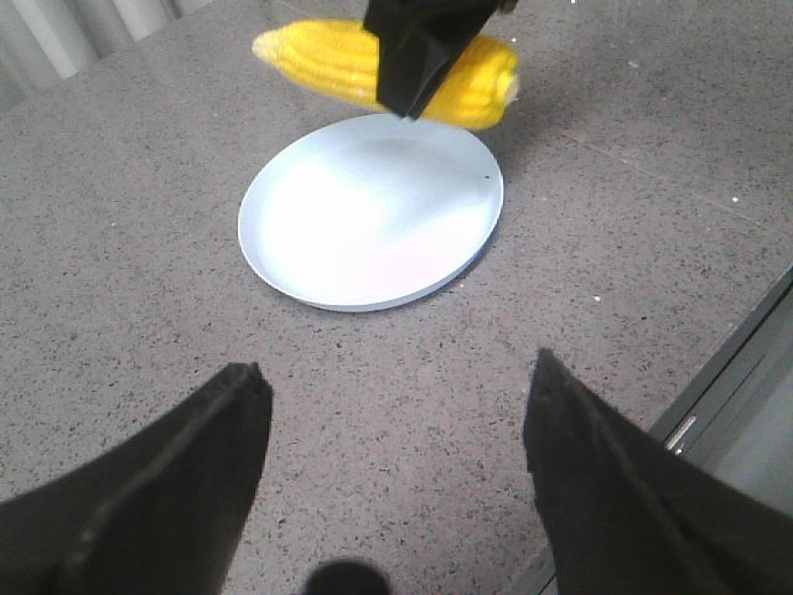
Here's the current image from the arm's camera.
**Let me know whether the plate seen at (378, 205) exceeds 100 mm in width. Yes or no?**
yes

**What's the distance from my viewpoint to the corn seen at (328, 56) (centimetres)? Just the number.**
36.8

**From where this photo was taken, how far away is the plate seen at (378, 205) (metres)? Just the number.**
0.431

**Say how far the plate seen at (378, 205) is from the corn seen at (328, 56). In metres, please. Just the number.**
0.108

